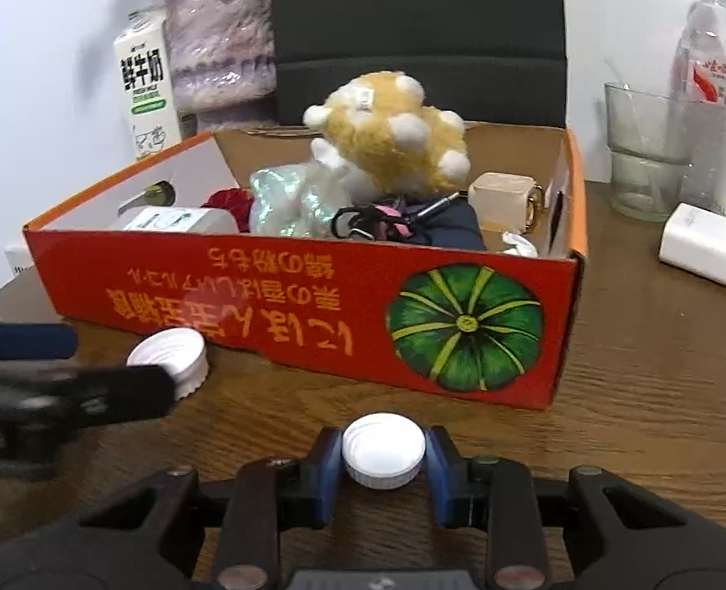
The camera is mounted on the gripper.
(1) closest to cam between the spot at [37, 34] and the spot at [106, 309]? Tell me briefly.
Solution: The spot at [106, 309], it seems.
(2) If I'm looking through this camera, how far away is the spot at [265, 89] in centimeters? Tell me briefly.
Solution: 42.6 cm.
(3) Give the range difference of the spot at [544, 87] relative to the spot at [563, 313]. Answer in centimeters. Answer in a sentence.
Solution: The spot at [544, 87] is 16.4 cm farther back.
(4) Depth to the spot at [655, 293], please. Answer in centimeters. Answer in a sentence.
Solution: It's roughly 24.9 cm from the lens.
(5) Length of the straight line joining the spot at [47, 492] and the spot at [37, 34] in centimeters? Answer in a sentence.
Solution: It's about 85.5 cm.
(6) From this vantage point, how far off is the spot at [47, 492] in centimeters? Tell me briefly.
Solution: 16.3 cm or so.
